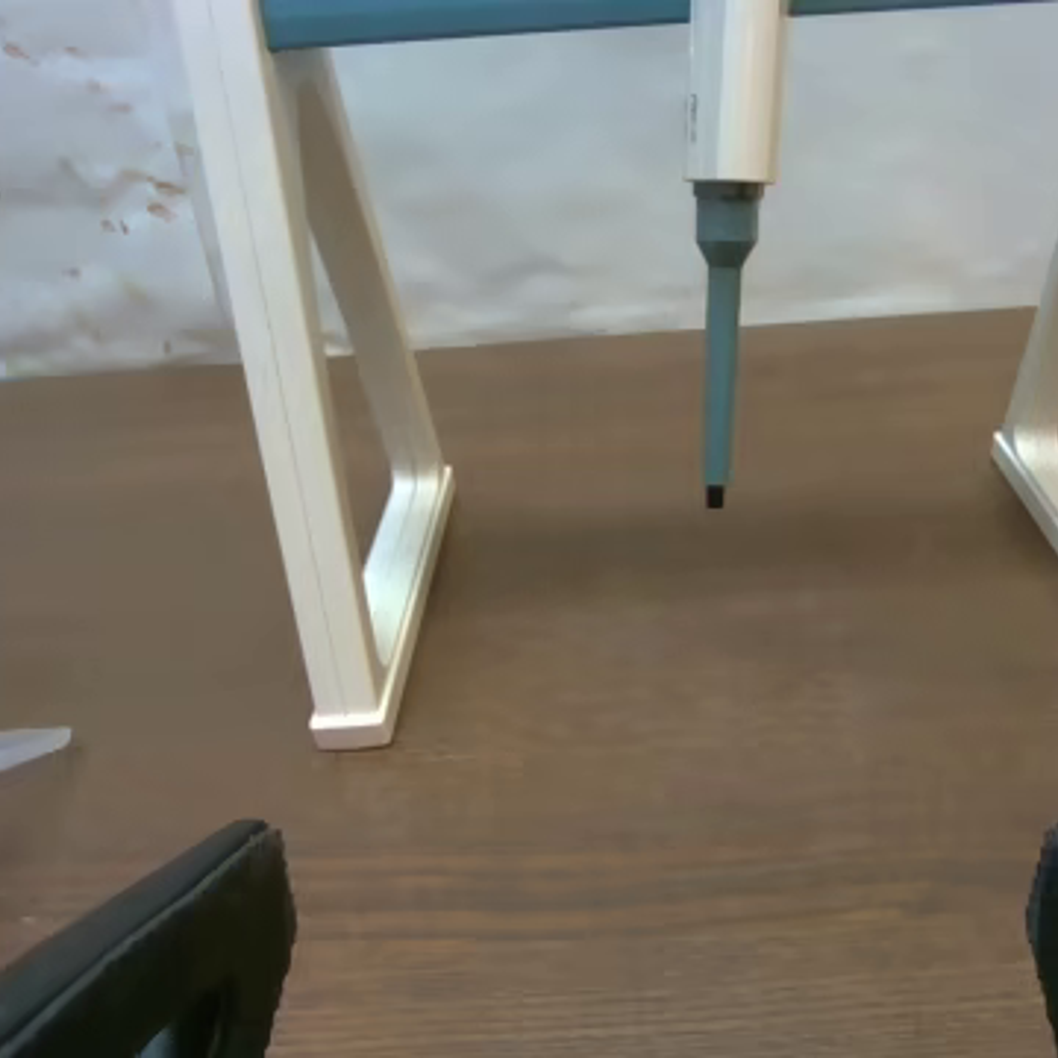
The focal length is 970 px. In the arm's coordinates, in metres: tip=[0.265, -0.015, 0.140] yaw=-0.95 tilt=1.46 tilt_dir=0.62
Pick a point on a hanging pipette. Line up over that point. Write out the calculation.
Hanging pipette: at (736, 119)
Spot straight below the gripper: below the picture
Gap right in the picture: about 0.016 m
Gap up in the picture: about 0.183 m
Picture right, in the arm's axes = (cos(yaw), sin(yaw)) = (cos(-0.95), sin(-0.95)) = (0.582, -0.813)
Picture up, in the arm's axes = (-sin(yaw), cos(yaw)) = (0.813, 0.582)
Move = gap right * picture right + gap up * picture up = 0.016 * (0.582, -0.813) + 0.183 * (0.813, 0.582) = (0.158, 0.093) m
Target = tip + move = (0.265, -0.015) + (0.158, 0.093) = (0.423, 0.078) m
Length of the move = sqrt(0.158^2 + 0.093^2) = 0.183 m
Lined up before the move (within 0.02 m)? 0.183 >= 0.02, so no
